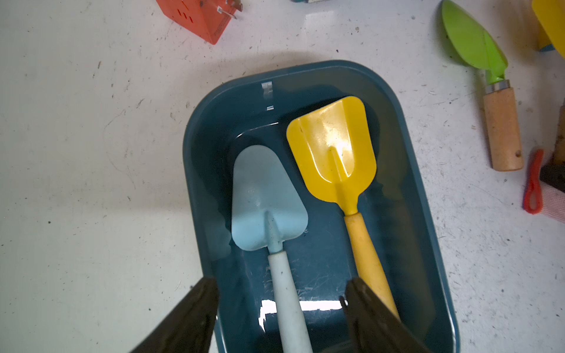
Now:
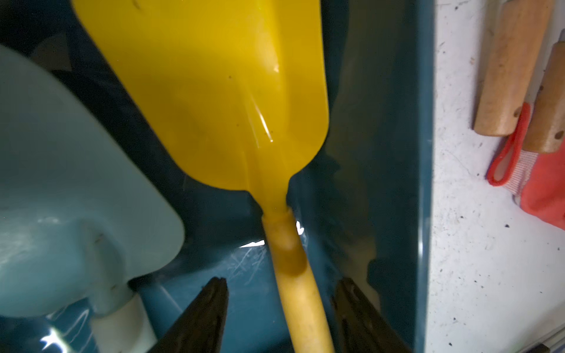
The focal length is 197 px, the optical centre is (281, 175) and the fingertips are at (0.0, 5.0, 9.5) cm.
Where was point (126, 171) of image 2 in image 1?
[288, 189]
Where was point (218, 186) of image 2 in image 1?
[323, 199]
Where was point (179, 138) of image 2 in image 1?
[309, 175]
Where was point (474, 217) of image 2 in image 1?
[524, 242]
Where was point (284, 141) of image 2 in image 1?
[354, 176]
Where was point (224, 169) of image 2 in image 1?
[326, 191]
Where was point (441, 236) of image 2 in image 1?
[491, 255]
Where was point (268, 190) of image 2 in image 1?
[347, 201]
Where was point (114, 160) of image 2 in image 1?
[285, 184]
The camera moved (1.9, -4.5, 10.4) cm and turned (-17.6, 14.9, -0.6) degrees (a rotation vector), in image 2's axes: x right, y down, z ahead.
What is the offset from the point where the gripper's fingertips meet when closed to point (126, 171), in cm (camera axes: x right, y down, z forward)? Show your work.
Match in image 1: (288, 189)
Lens distortion: small
Without the rotation = (288, 189) rotated by (17.6, -14.9, 0.6) degrees = (235, 127)
Shift in x = 235 − 126 = 109 px
Pixels from centre = 235 − 281 = -46 px
Depth = (focal length × move right − pixels from centre × move ahead) / shift = (197 × 1.9 − (-46) × 10.4) / 109 = (374.3 − (-478.4)) / 109 = 852.7 / 109 = 7.8 cm
Right of the camera = (x − centre x) × depth / focal length = (126 − 281) × 7.8 / 197 = -6.1 cm
Down from the camera = (y − centre y) × depth / focal length = (171 − 175) × 7.8 / 197 = -0.2 cm
From the fingertips = (right, down, depth) − fingertips = (-6.1, -0.2, 7.8) − (0.0, 5.0, 9.5) = (-6.1, -5.2, -1.7) cm
If I closed now, would that point be between the fingertips? no
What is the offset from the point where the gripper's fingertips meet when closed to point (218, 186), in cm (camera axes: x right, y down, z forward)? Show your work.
Match in image 1: (323, 199)
Lens distortion: small
Without the rotation = (323, 199) rotated by (17.6, -14.9, 0.6) degrees = (271, 138)
Shift in x = 271 − 218 = 53 px
Pixels from centre = 271 − 281 = -10 px
Depth = (focal length × move right − pixels from centre × move ahead) / shift = (197 × 1.9 − (-10) × 10.4) / 53 = (374.3 − (-104)) / 53 = 478.3 / 53 = 9.0 cm
Right of the camera = (x − centre x) × depth / focal length = (218 − 281) × 9.0 / 197 = -2.9 cm
Down from the camera = (y − centre y) × depth / focal length = (186 − 175) × 9.0 / 197 = 0.5 cm
From the fingertips = (right, down, depth) − fingertips = (-2.9, 0.5, 9.0) − (0.0, 5.0, 9.5) = (-2.9, -4.5, -0.5) cm
If I closed now, would that point be between the fingertips? no
